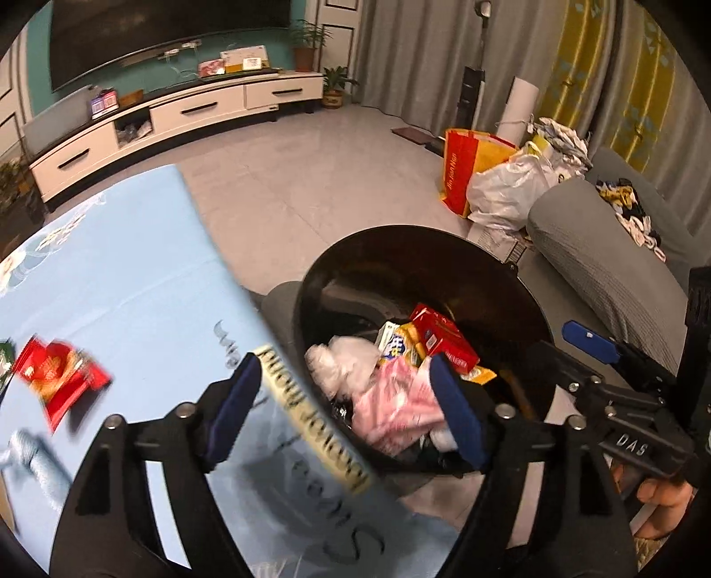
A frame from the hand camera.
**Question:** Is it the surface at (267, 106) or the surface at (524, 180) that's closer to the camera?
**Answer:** That would be the surface at (524, 180).

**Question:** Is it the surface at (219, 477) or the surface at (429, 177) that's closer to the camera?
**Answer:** That would be the surface at (219, 477).

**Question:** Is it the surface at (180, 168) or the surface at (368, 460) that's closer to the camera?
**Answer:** That would be the surface at (368, 460).

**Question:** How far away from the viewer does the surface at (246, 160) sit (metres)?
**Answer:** 1.188 m from the camera.

